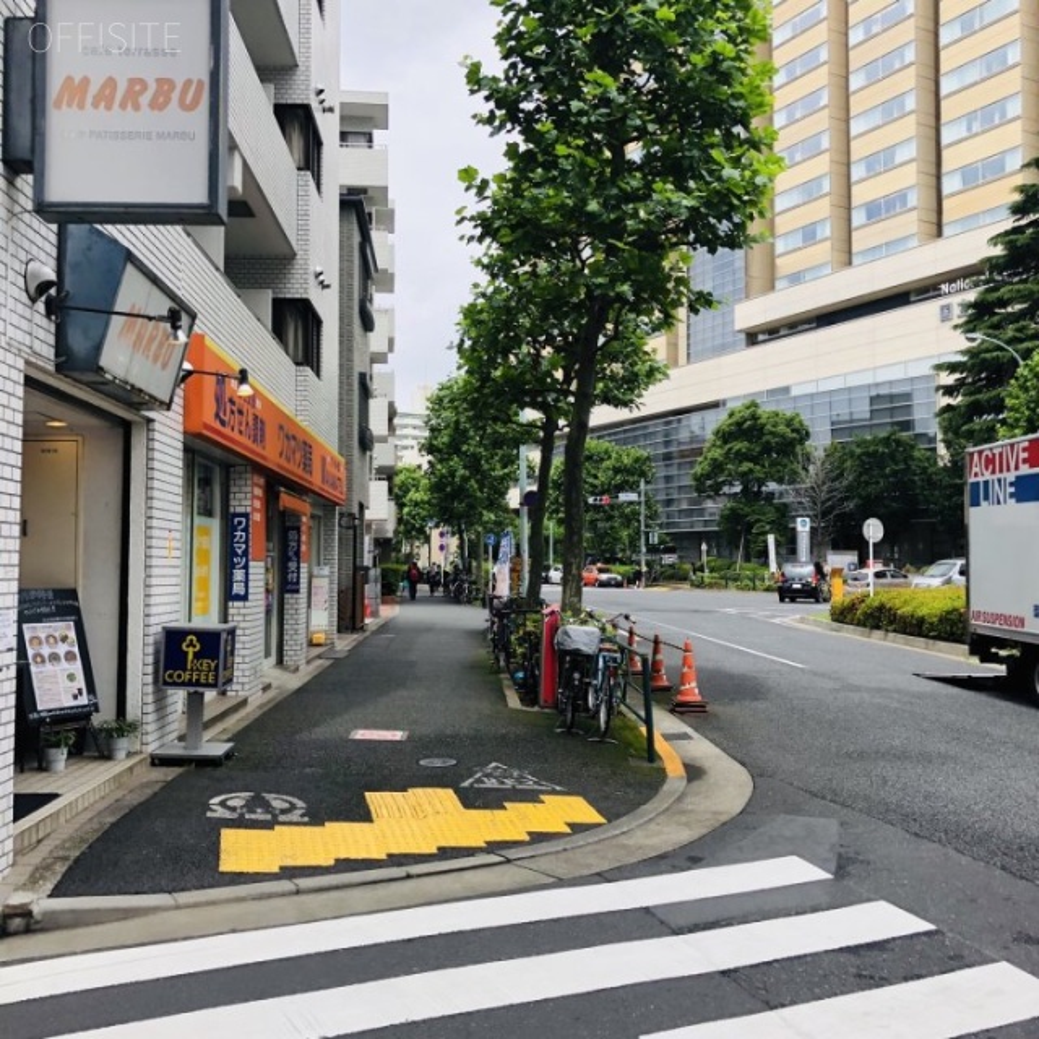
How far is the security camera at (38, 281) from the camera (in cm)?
620.7
